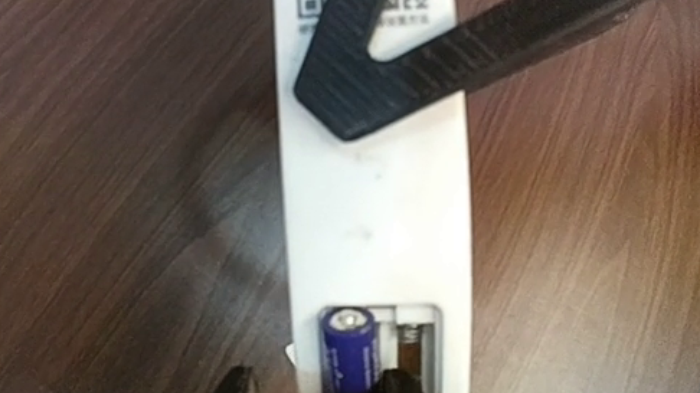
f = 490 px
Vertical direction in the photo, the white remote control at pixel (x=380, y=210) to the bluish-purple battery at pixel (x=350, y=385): down.
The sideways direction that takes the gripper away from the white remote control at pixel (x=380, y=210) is left.
